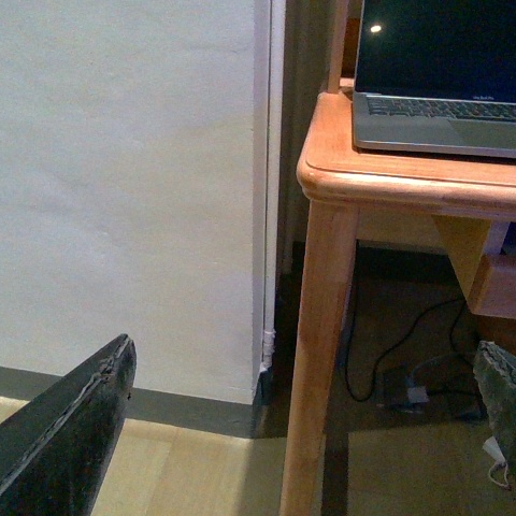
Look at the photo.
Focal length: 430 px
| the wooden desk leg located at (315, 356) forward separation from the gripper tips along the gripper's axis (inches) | 9.5 |
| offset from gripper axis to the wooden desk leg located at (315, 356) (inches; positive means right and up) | [+1.6, -8.6] |
